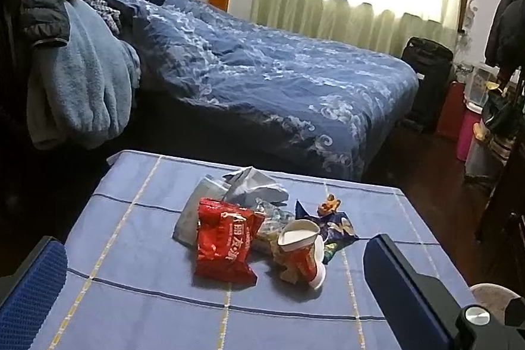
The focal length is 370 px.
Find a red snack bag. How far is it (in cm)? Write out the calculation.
Position in the image: (226, 229)
Opposite edges: (197, 238), (250, 244)
Apparent span = sqrt((250 - 197)**2 + (244 - 238)**2) = 53 px
Physical span ~ 6.4 cm
Distance from the camera = focal length * physical span / apparent span = 370 * 6.4 / 53 = 44.7 cm
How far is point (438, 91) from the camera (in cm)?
260.0
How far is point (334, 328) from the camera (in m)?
0.355
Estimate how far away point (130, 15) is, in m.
1.056
